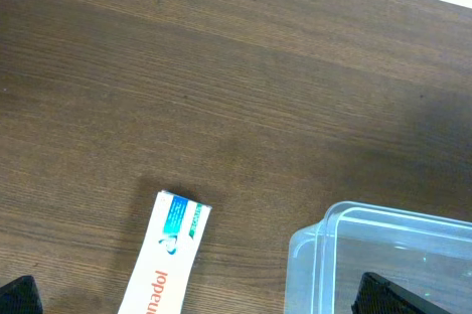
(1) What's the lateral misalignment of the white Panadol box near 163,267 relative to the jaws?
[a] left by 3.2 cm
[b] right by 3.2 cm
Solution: [a]
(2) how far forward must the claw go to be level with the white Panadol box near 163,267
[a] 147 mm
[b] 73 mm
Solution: [a]
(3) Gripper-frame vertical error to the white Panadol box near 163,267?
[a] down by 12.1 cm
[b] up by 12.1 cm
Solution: [a]
